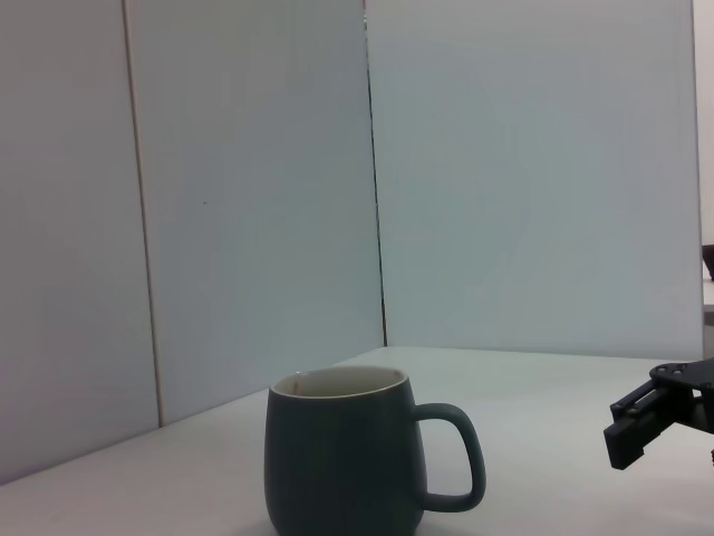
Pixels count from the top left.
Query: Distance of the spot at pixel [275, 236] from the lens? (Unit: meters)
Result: About 0.760 meters.
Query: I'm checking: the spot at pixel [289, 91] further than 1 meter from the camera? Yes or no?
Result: No.
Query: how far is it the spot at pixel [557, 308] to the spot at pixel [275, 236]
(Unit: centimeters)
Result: About 34.3 centimeters.
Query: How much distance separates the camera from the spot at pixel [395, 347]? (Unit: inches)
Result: About 37.1 inches.
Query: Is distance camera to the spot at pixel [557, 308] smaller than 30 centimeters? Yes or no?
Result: No.
